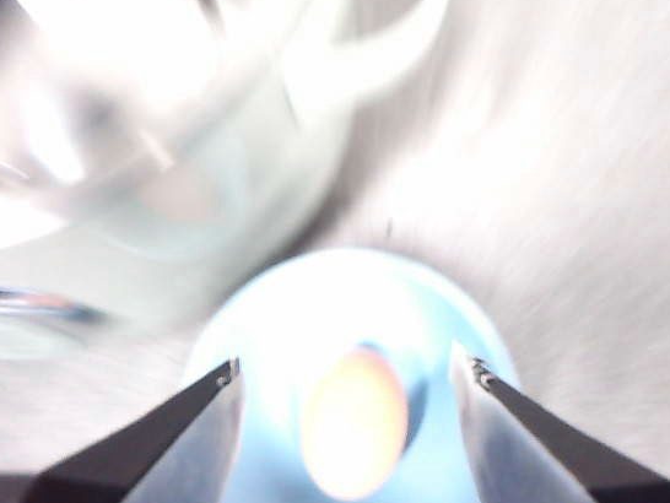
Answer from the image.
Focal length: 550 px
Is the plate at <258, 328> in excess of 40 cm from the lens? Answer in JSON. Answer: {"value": false}
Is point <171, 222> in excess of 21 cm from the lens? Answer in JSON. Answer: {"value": false}
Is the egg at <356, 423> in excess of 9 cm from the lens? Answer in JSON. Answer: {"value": true}
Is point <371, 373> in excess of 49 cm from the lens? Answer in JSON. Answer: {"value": false}
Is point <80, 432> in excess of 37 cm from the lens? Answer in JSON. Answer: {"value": false}
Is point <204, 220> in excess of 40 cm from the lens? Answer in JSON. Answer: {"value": false}
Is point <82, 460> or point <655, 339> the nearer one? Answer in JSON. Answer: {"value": "point <82, 460>"}
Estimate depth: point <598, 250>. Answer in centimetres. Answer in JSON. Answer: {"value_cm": 26.5}
